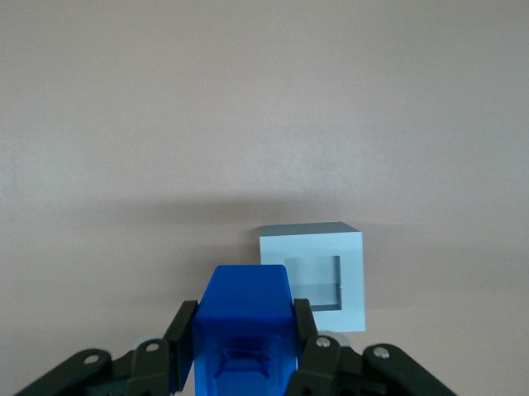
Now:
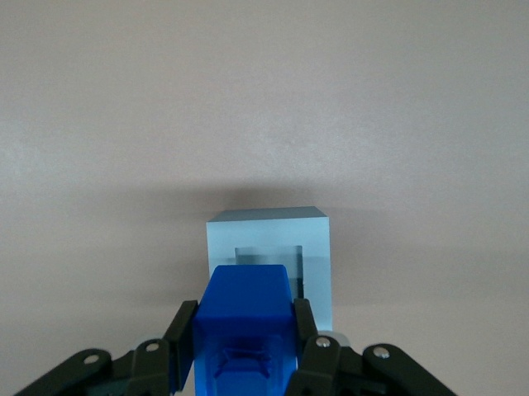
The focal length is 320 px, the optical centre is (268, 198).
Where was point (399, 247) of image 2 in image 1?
[415, 258]
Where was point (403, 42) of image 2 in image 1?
[416, 82]
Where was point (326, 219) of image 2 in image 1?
[360, 234]
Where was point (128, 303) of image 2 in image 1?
[176, 308]
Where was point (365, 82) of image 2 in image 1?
[384, 115]
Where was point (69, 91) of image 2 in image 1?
[128, 122]
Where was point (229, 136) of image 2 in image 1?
[267, 161]
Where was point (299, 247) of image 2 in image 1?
[337, 257]
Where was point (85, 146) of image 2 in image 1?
[141, 169]
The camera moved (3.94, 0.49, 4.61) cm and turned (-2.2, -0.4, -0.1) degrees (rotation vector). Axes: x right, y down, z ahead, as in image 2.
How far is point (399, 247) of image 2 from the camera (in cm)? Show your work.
Same point in image 1: (415, 258)
Lens distortion: small
With the camera's turn undone = (415, 258) rotated by (2.2, 0.4, 0.1) degrees = (417, 246)
Shift in x = 417 − 399 = 18 px
Pixels from centre = 417 − 268 = 149 px
Depth = (focal length × move right − pixels from centre × move ahead) ÷ shift = (320 × 3.94 − 149 × 4.61) ÷ 18 = (1260.8 − 686.89) ÷ 18 = 573.91 ÷ 18 = 31.9 cm
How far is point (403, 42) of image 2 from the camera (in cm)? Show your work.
Same point in image 1: (416, 82)
Lens distortion: small
With the camera's turn undone = (416, 82) rotated by (2.2, 0.4, 0.1) degrees = (421, 68)
Shift in y = 68 − 42 = 26 px
Pixels from centre = 68 − 198 = -130 px
Depth = (focal length × move down − pixels from centre × move ahead) ÷ shift = (320 × 0.49 − (-130) × 4.61) ÷ 26 = (156.8 − (-599.3)) ÷ 26 = 756.1 ÷ 26 = 29.1 cm
